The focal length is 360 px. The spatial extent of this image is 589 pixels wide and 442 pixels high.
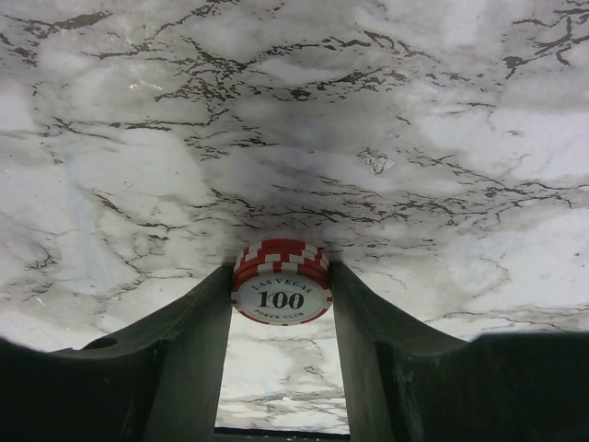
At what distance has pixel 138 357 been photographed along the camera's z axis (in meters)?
0.060

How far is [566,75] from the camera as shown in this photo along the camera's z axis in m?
0.093

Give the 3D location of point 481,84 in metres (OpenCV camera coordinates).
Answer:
(0.049, -0.037, 0.095)

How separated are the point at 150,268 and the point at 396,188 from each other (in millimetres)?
103

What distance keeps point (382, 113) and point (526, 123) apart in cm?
4.2

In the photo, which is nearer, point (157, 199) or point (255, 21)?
point (255, 21)

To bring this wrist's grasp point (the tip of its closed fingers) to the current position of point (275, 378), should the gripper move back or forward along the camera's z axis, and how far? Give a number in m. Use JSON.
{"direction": "forward", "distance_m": 0.079}

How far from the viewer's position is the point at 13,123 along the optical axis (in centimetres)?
10.2

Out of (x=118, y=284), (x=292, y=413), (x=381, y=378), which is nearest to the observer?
(x=381, y=378)

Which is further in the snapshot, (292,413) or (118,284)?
(292,413)

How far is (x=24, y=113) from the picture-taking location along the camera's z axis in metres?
0.100

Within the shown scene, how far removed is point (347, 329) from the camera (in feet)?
0.338

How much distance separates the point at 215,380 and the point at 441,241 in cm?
9.5

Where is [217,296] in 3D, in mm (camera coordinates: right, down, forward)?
(-26, 24, 118)

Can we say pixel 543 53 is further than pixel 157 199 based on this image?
No

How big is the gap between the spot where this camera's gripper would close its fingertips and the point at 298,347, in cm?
7.0

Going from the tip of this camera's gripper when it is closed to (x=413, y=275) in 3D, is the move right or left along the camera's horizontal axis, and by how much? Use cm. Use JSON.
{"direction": "right", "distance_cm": 5.6}

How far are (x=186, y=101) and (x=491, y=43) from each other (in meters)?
0.079

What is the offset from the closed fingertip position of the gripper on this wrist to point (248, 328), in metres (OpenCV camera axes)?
(-0.018, 0.034, 0.035)

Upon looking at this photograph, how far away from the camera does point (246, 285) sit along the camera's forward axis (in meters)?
0.134

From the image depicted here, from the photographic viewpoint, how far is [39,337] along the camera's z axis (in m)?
0.191

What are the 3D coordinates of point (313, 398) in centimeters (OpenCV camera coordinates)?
(1.2, 12.3, 25.3)

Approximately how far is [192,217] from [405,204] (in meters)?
0.075

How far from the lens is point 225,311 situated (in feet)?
0.421

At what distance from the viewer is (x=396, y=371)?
0.055 metres

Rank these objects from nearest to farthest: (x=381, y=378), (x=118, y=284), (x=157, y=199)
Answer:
(x=381, y=378), (x=157, y=199), (x=118, y=284)

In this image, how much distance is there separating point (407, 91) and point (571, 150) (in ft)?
0.188
